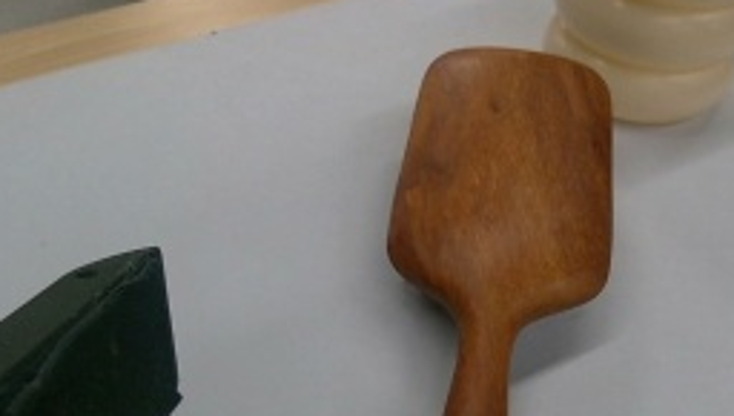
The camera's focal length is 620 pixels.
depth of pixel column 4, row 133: 33.7 centimeters
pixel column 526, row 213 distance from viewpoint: 22.5 centimeters
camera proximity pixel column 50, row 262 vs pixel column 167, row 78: pixel column 50, row 262
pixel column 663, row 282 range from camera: 25.3 centimeters
